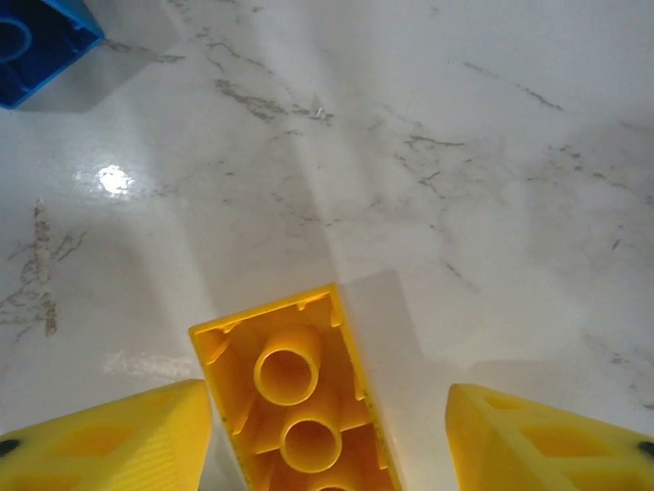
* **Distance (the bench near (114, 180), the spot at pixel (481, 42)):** 96 mm
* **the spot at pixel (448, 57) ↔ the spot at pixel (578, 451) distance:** 85 mm
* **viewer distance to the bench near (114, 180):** 102 mm
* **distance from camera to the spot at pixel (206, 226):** 102 mm
